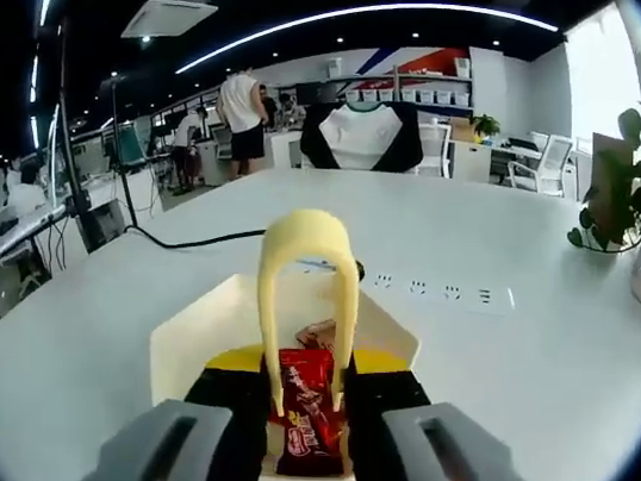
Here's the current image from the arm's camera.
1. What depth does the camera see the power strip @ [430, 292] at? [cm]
26 cm.
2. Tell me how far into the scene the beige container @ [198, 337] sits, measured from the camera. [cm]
20 cm.
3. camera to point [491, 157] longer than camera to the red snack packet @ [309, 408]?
Yep.
